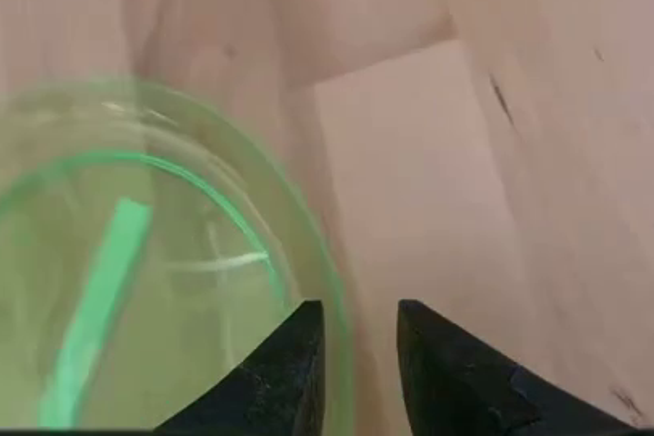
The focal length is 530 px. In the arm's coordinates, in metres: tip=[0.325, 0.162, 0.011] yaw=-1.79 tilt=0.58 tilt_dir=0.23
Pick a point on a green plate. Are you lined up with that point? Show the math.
Green plate: pixel (111, 308)
Spot straight below the gripper: (384, 318)
Error right in the picture ~ -0.076 m
Error up in the picture ~ 0.002 m
Picture right, in the arm's axes = (cos(yaw), sin(yaw)) = (cos(-1.79), sin(-1.79)) = (-0.217, -0.976)
Picture up, in the arm's axes = (-sin(yaw), cos(yaw)) = (0.976, -0.217)
Move = error right * picture right + error up * picture up = -0.076 * (-0.217, -0.976) + 0.002 * (0.976, -0.217) = (0.018, 0.074) m
Target = tip + move = (0.325, 0.162) + (0.018, 0.074) = (0.343, 0.236) m
Distance to move = sqrt(0.018**2 + 0.074**2) = 0.076 m
Lined up (within 0.02 m)? 0.076 >= 0.02, so no
